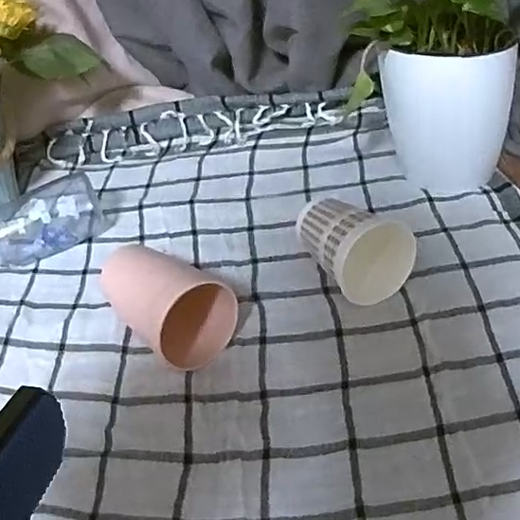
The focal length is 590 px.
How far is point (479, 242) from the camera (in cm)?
51.7
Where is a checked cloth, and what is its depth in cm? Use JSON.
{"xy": [295, 483], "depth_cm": 34.5}
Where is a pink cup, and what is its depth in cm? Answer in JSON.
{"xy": [170, 305], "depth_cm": 39.7}
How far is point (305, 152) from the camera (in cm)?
69.4
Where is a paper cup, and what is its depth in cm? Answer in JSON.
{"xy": [359, 248], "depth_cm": 44.8}
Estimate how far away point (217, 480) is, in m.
0.35
